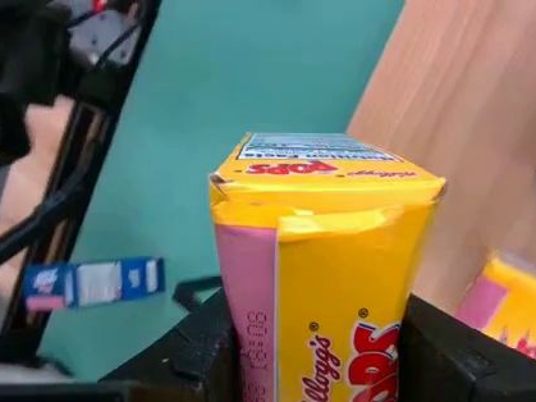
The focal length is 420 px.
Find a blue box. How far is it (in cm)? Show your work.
Position in the image: (64, 286)
Edges: (23, 289), (164, 277)
Apparent span = √((164 - 23)² + (289 - 277)²) = 142 px
Real span ≈ 13.7 cm
Distance from the camera = focal length × real span / apparent span = 420 × 13.7 / 142 = 40.5 cm
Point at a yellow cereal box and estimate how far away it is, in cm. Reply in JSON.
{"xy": [521, 309], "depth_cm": 17.3}
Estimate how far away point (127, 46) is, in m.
0.470
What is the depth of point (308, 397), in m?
0.078
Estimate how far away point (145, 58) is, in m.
0.472
